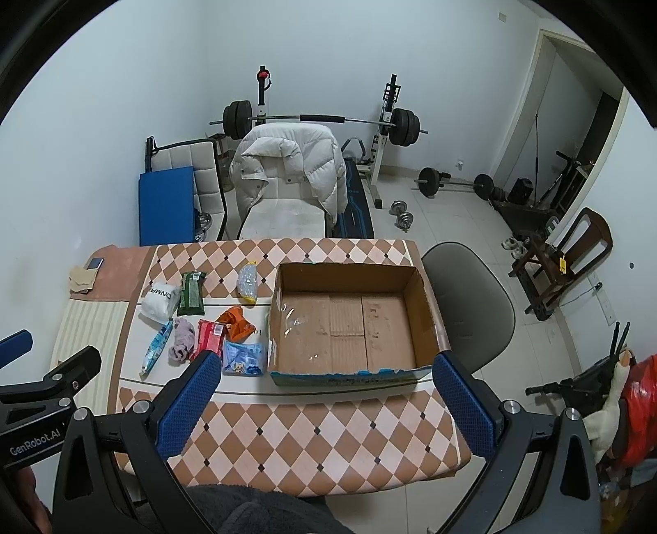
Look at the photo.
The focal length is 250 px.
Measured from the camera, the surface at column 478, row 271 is 23.6 inches away.
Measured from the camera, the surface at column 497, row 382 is 47.2 inches away.
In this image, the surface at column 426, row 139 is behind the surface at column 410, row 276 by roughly 56.8 inches.
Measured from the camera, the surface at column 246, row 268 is 25.1 inches away.
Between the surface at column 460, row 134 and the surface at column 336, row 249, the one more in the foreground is the surface at column 336, row 249.
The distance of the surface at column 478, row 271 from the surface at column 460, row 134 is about 85.4 inches.
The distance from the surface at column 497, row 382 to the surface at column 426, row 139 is 85.0 inches.
